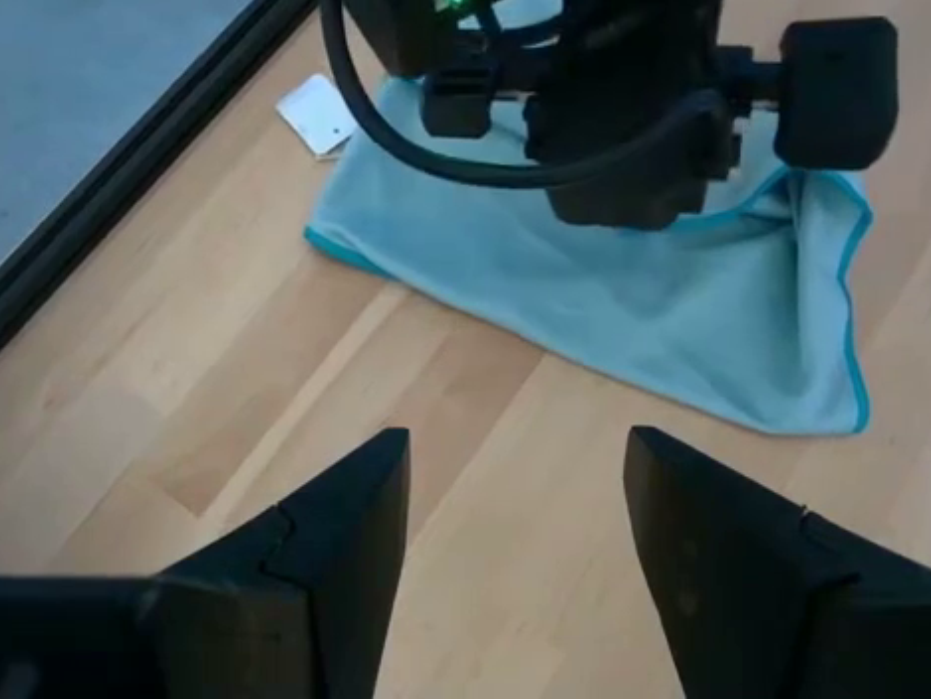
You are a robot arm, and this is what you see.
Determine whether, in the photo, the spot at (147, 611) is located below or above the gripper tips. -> below
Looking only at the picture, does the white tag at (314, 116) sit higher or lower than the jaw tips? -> higher
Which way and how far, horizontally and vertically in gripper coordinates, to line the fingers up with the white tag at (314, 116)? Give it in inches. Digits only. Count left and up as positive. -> [3.8, 2.2]
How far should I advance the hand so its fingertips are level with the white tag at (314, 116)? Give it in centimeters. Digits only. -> 30.1
